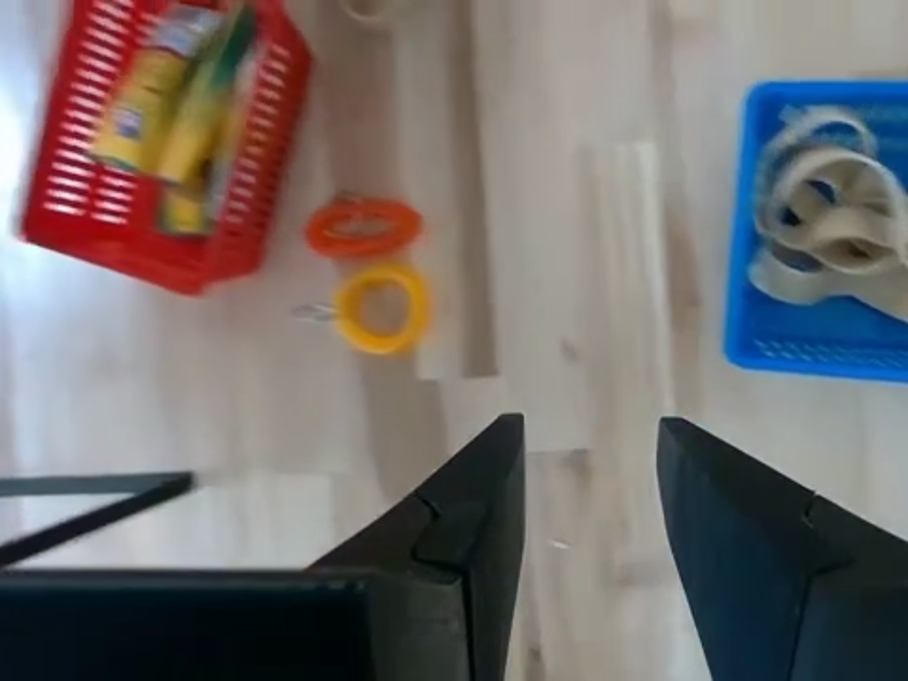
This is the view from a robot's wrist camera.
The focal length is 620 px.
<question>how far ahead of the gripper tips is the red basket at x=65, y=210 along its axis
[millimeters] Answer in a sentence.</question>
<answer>The forward offset of the red basket at x=65, y=210 from the gripper's fingertips along the gripper's axis is 229 mm.</answer>
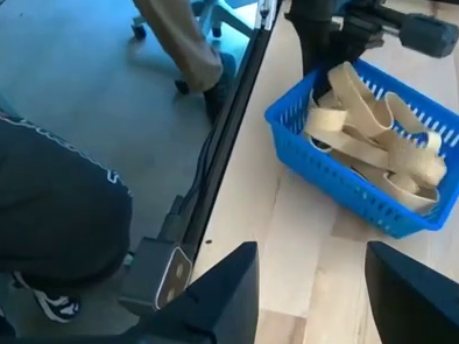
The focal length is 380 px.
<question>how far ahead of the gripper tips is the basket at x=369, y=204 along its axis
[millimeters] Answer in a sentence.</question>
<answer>The forward offset of the basket at x=369, y=204 from the gripper's fingertips along the gripper's axis is 178 mm.</answer>
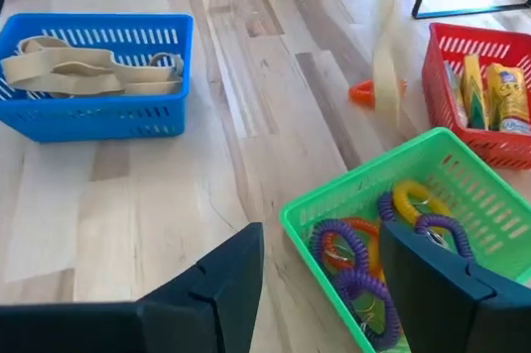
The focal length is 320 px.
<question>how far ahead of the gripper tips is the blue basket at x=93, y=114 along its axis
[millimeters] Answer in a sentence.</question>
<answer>The forward offset of the blue basket at x=93, y=114 from the gripper's fingertips along the gripper's axis is 155 mm.</answer>
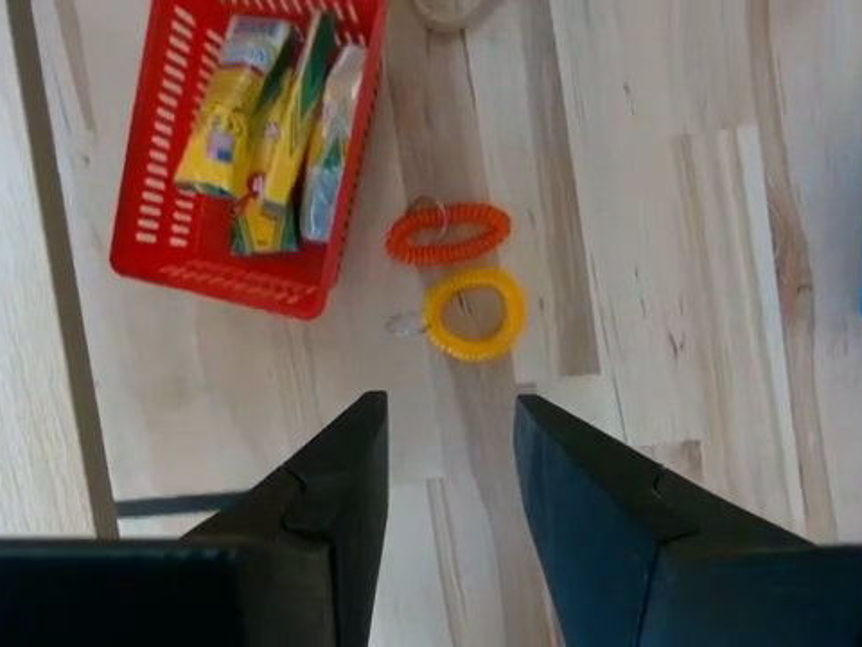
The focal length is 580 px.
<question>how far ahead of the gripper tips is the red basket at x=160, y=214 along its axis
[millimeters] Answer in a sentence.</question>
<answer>The forward offset of the red basket at x=160, y=214 from the gripper's fingertips along the gripper's axis is 213 mm.</answer>
